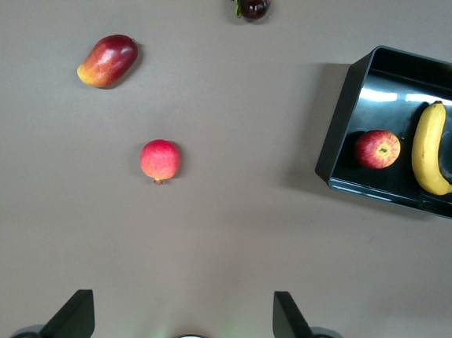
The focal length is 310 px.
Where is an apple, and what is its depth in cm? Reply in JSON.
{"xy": [377, 149], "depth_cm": 54.9}
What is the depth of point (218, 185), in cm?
64.2
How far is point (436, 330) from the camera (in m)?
0.70
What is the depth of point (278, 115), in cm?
60.6
